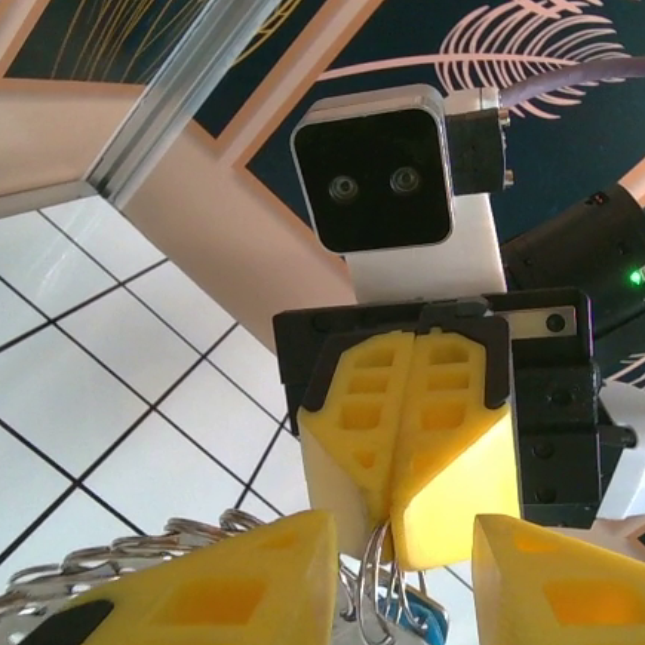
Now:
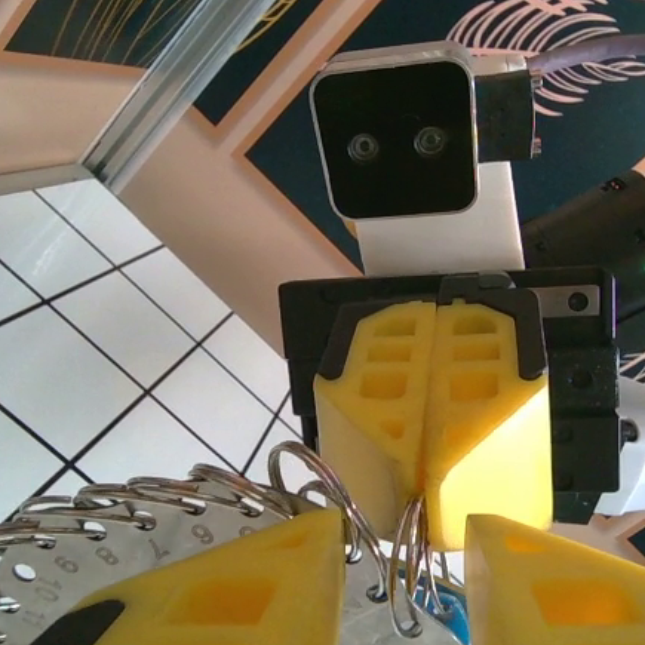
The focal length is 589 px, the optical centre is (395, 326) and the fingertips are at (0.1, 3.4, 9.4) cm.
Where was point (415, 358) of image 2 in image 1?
[391, 388]
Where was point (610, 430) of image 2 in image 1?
[590, 445]
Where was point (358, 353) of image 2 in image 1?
[339, 385]
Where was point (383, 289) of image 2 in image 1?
[369, 318]
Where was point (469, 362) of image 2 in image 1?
[440, 391]
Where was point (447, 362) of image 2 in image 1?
[420, 392]
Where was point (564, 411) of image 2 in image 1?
[545, 427]
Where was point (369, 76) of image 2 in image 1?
[344, 125]
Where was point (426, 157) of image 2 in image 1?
[402, 195]
